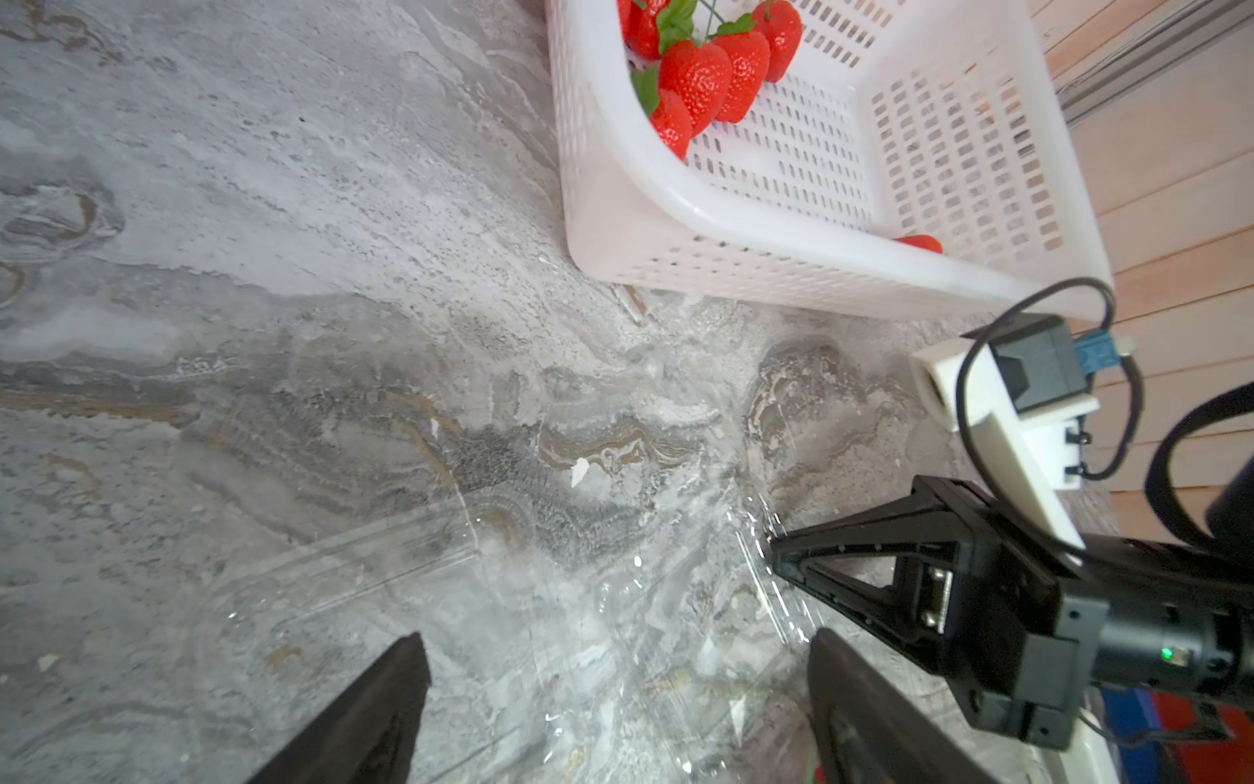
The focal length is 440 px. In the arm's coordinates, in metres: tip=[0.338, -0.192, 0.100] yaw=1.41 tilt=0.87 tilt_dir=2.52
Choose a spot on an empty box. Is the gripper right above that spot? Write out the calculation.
Empty box: pixel (544, 611)
Spot straight below the gripper: (512, 601)
Offset right in the picture ≈ 0.013 m
Offset up in the picture ≈ -0.004 m
Picture right, in the arm's axes = (cos(yaw), sin(yaw)) = (cos(1.41), sin(1.41)) = (0.160, 0.987)
Picture up, in the arm's axes = (-sin(yaw), cos(yaw)) = (-0.987, 0.160)
Move = offset right × picture right + offset up × picture up = 0.013 × (0.160, 0.987) + (-0.004) × (-0.987, 0.160) = (0.006, 0.012) m
Target = tip + move = (0.338, -0.192) + (0.006, 0.012) = (0.344, -0.180) m
Length of the move = √(0.006² + 0.012²) = 0.013 m
Lined up (within 0.02 m)? 0.013 < 0.02, so yes
